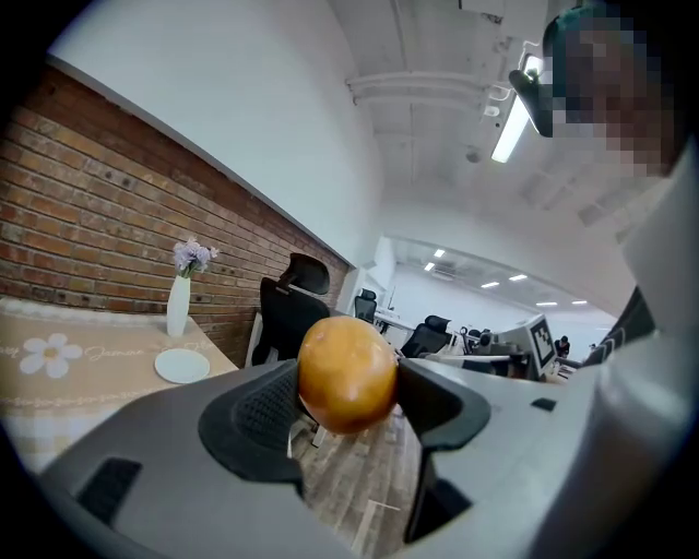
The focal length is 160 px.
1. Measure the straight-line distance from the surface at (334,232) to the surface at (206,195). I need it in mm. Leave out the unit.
1166
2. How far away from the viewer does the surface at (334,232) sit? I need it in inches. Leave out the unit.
64
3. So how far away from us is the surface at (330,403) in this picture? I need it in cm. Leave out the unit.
7
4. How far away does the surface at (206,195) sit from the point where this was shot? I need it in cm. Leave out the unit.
61
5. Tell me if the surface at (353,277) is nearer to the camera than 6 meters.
Yes
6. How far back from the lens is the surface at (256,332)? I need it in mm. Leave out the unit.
1090
